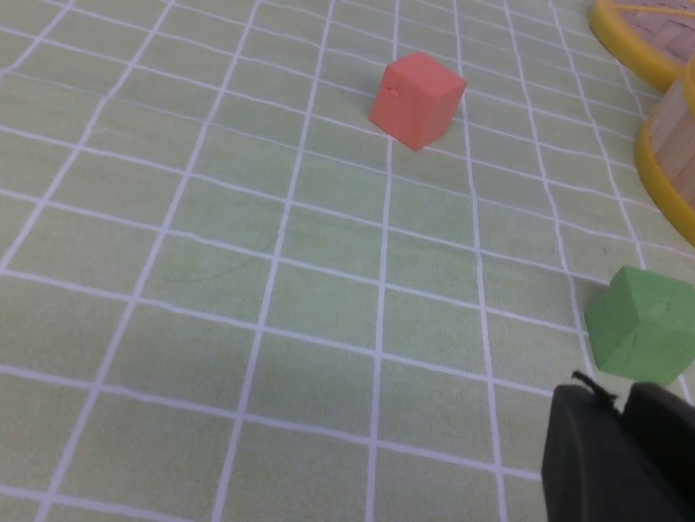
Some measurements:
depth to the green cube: 26.9 cm.
